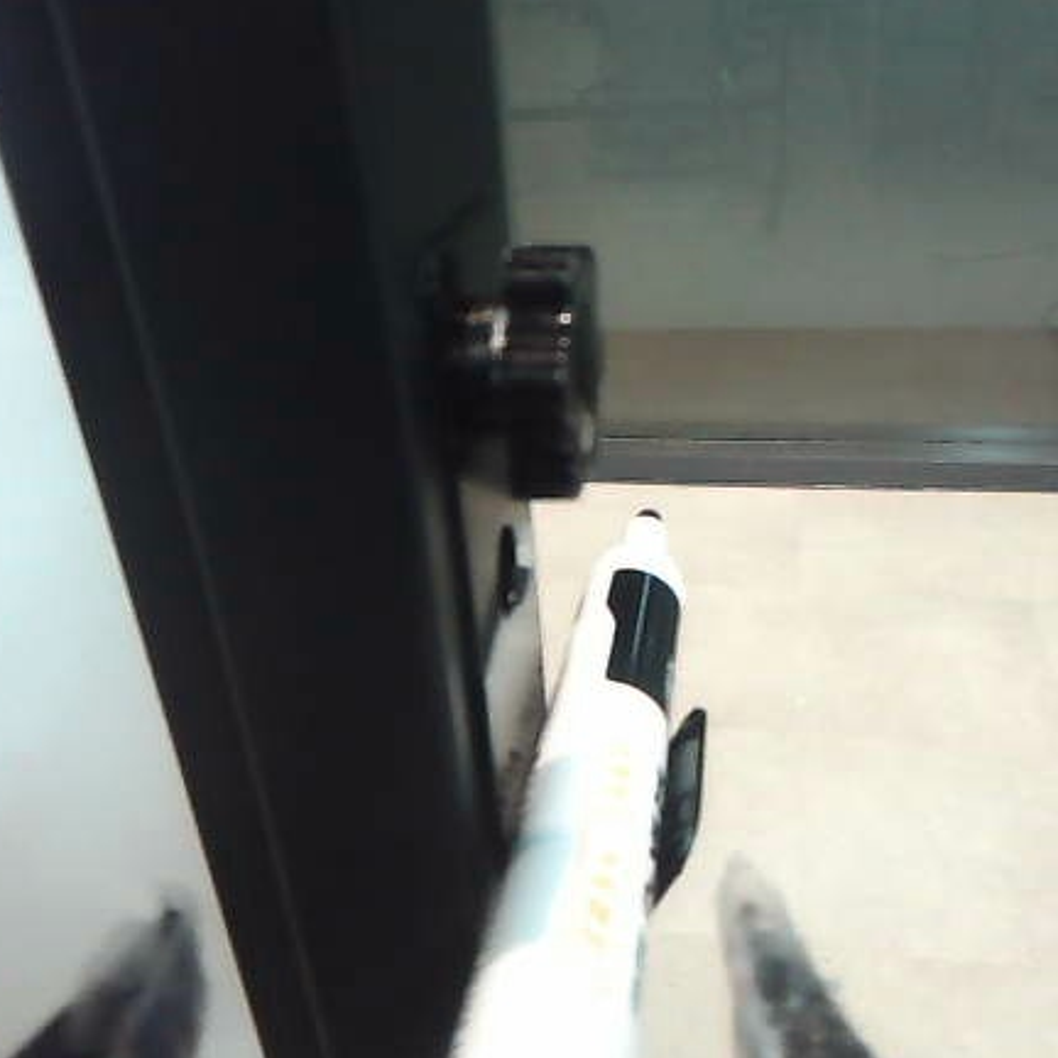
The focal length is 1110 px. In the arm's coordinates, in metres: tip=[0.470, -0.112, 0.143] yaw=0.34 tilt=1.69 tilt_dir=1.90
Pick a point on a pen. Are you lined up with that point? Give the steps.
Pen: at (586, 826)
Where the gripper would land if lowered straight down: (460, 926)
Gap right in the picture ≈ 0.011 m
Gap up in the picture ≈ 0.011 m
Picture right, in the arm's axes = (cos(yaw), sin(yaw)) = (cos(0.34), sin(0.34)) = (0.943, 0.333)
Picture up, in the arm's axes = (-sin(yaw), cos(yaw)) = (-0.333, 0.943)
Move = gap right × picture right + gap up × picture up = 0.011 × (0.943, 0.333) + 0.011 × (-0.333, 0.943) = (0.007, 0.014) m
Target = tip + move = (0.470, -0.112) + (0.007, 0.014) = (0.477, -0.098) m
Length of the move = √(0.007² + 0.014²) = 0.016 m
Lined up (within 0.02 m)? 0.016 < 0.02, so yes
